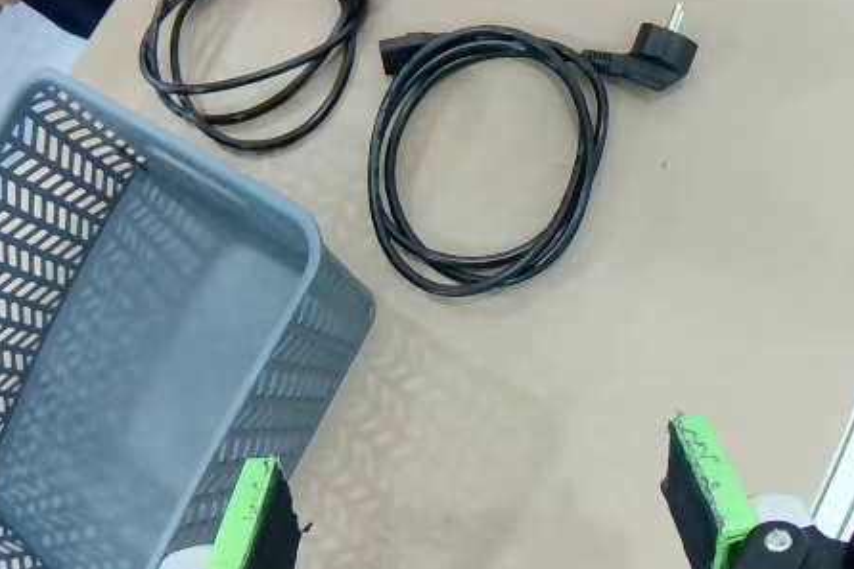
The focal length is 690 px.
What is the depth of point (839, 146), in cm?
38.5
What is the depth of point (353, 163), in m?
0.423
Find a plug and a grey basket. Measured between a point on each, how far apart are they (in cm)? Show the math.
Plug: pixel (659, 58), depth ~ 38.5 cm
Grey basket: pixel (133, 322), depth ~ 41.3 cm
Offset across the image ~ 36.6 cm
Depth offset = 41.3 - 38.5 = 2.8 cm
Straight-line distance = sqrt(offset across the image**2 + depth offset**2) = sqrt(36.6**2 + 2.8**2) = 36.7 cm
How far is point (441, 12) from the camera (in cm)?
44.1
